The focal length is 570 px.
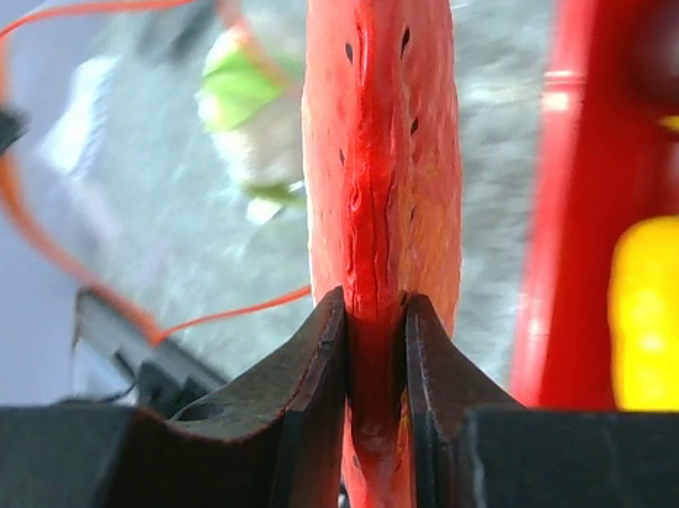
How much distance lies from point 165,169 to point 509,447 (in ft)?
2.05

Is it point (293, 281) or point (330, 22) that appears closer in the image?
point (330, 22)

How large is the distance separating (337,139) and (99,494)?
0.09 metres

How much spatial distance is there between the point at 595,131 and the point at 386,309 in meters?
0.16

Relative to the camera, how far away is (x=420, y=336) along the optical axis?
108mm

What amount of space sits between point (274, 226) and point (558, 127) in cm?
30.5

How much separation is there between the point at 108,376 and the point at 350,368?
68.9cm

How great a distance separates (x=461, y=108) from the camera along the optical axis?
1.141 ft

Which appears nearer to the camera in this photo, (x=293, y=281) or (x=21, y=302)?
(x=293, y=281)

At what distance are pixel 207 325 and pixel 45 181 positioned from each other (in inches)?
12.29

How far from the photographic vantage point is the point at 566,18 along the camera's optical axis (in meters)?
0.22

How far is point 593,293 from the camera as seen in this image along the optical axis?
0.834 feet

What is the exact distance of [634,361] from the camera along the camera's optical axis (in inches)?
8.99

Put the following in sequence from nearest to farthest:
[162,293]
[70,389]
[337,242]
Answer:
[337,242], [162,293], [70,389]

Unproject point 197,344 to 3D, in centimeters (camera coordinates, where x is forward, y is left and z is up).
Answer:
(59.8, 14.2, -9.1)

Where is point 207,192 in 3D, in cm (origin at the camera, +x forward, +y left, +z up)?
(56.5, 12.6, 5.9)

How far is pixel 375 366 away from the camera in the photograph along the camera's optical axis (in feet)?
0.41

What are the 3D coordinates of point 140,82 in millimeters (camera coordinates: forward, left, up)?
(646, 218, 190)

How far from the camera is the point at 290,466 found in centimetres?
6.5

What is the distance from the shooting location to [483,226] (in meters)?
0.34

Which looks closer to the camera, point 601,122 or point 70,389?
point 601,122

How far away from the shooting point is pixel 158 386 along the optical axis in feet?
2.09

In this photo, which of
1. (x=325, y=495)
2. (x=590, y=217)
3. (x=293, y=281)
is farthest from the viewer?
(x=293, y=281)
